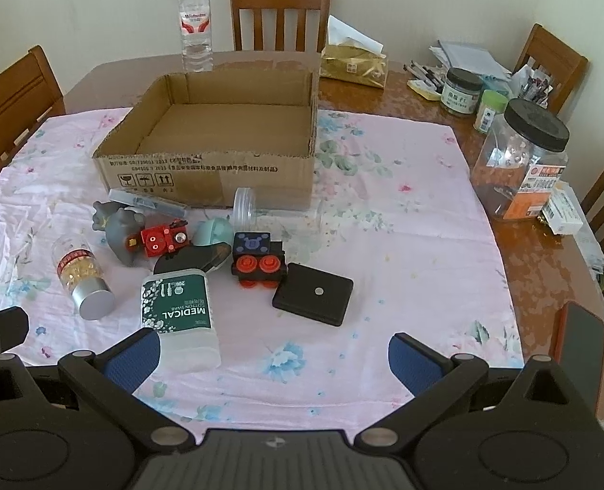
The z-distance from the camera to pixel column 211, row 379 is 282 millimeters.
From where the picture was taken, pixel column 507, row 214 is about 411 millimeters away.
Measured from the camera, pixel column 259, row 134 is 499 millimeters away.
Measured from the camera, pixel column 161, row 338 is 260 millimeters away.
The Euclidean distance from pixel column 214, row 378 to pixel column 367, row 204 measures 265 millimeters.
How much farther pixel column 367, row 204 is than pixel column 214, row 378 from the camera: 143 millimeters.
